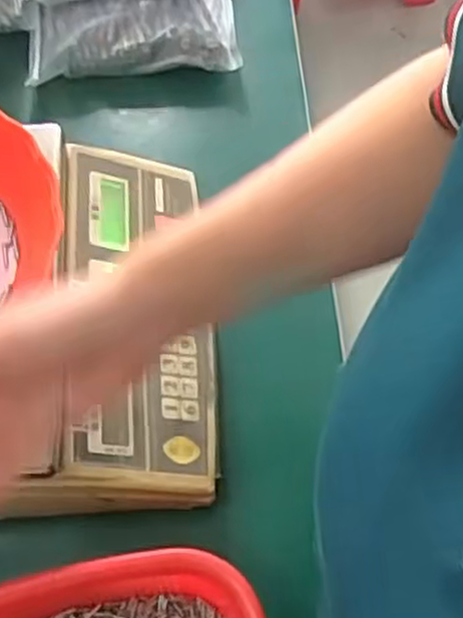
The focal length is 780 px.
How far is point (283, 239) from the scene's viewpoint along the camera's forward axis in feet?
1.176

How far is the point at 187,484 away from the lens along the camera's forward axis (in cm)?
49.6

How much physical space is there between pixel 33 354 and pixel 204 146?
1.382 feet

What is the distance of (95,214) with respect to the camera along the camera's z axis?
21.56 inches

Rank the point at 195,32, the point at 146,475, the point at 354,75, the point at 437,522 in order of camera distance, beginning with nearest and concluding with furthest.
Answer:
the point at 437,522 → the point at 146,475 → the point at 195,32 → the point at 354,75

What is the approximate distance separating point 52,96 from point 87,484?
370mm

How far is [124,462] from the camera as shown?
1.581ft

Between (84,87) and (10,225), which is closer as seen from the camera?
(10,225)

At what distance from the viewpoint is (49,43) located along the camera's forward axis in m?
0.671

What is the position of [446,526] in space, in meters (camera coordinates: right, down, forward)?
(0.051, 0.052, 0.192)

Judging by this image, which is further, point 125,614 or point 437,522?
point 125,614

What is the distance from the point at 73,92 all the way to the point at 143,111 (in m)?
0.065

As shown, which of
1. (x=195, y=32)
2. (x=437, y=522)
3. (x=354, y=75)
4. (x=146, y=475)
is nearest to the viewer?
(x=437, y=522)

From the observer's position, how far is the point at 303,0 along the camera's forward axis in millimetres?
1653

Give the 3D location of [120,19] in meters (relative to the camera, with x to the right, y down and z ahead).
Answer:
(-0.095, -0.247, 0.667)

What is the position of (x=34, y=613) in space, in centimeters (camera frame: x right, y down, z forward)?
(-12.0, 18.5, 46.8)

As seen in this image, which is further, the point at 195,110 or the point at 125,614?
the point at 195,110

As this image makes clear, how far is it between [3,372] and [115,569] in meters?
0.176

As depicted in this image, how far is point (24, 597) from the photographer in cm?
44.9

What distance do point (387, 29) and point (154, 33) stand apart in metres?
1.105

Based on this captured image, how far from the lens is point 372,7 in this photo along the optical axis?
1.689 m

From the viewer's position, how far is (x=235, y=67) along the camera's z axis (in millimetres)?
682

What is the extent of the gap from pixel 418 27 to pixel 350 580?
1615mm
